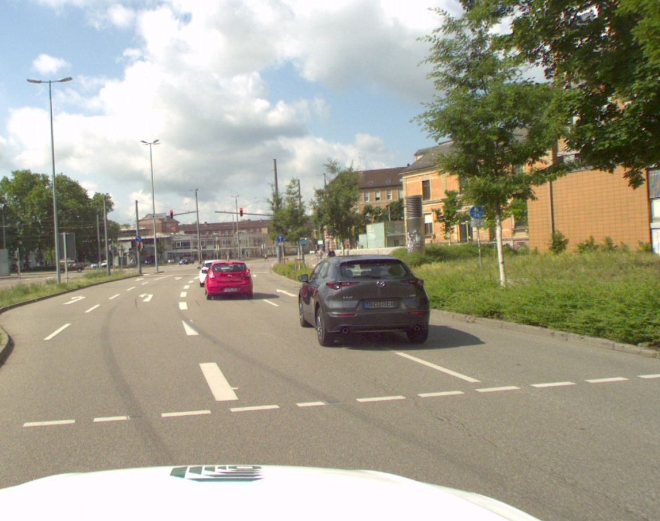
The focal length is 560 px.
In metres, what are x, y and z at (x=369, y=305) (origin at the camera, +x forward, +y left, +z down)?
(9.10, -0.51, 0.69)

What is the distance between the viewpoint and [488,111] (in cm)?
1274

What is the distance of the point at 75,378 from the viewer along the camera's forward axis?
268 inches

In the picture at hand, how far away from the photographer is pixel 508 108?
1352cm

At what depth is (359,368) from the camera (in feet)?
25.4

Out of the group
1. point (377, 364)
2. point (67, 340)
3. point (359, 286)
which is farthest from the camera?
point (67, 340)

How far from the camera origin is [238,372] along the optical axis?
24.5ft

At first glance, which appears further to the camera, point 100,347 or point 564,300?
point 564,300

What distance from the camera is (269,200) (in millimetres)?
46791

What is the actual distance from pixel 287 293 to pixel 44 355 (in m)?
14.8

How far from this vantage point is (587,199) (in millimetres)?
33056

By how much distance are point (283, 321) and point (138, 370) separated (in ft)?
19.5

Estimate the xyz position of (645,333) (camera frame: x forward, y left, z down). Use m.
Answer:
(9.21, -4.34, 1.03)

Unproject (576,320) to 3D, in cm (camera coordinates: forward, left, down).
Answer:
(1047, -393, 99)

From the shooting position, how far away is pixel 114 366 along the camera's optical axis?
25.0ft

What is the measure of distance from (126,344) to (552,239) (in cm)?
2956

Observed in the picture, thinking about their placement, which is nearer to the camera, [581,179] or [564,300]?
[564,300]

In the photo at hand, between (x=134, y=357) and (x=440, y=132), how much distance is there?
8.05 m

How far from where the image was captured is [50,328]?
1206 cm

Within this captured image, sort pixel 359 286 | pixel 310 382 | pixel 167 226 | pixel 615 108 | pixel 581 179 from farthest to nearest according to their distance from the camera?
pixel 167 226, pixel 581 179, pixel 615 108, pixel 359 286, pixel 310 382

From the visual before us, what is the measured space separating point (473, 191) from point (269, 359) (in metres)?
6.19

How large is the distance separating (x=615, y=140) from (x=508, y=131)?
5710 mm

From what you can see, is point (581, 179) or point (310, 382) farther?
point (581, 179)
